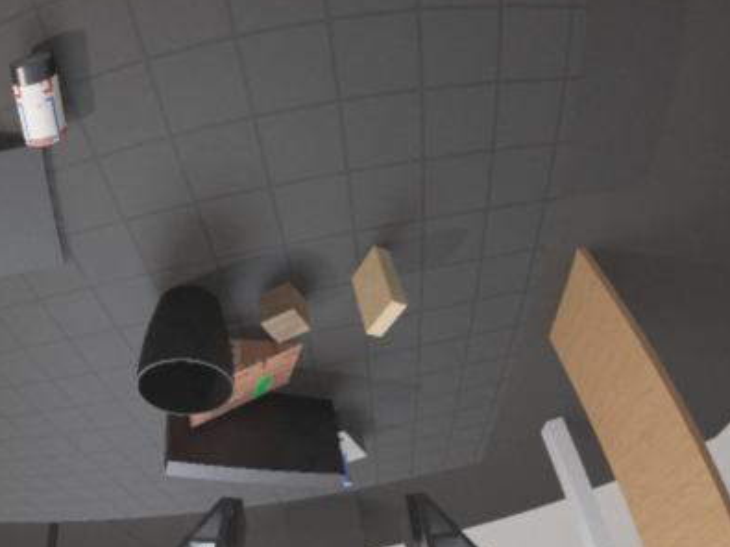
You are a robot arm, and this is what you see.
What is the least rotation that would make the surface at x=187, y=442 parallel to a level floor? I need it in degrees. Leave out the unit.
90
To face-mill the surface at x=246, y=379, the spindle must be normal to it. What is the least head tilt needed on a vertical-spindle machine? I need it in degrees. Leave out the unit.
31
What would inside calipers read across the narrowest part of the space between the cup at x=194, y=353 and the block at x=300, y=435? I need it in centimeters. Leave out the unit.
6.6
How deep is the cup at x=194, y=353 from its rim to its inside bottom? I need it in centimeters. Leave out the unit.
7.7
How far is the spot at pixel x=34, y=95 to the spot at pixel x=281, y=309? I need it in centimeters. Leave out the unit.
22.9
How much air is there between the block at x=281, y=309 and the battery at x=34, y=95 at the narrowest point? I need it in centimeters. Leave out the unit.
19.6
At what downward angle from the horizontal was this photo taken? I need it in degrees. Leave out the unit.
45
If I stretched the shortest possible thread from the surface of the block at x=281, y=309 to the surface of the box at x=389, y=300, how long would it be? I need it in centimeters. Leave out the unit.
4.3
